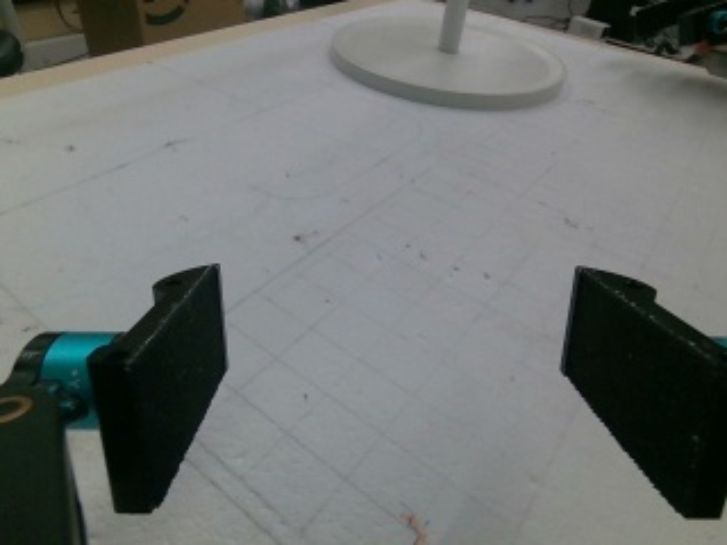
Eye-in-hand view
Distance of pixel column 251, row 210 from the lens, in cm?
around 24.3 cm
Pixel column 716, row 155 is it farther from camera than pixel column 521, row 457?
yes
Between pixel column 132, row 312 and pixel column 589, row 73, which is at greater depth?
pixel column 589, row 73
Estimate the camera's range to pixel column 460, row 393. I need it in cm.
around 17.1 cm
What depth would a depth sensor at the camera report for pixel column 582, row 489, in cm?
around 14.9 cm
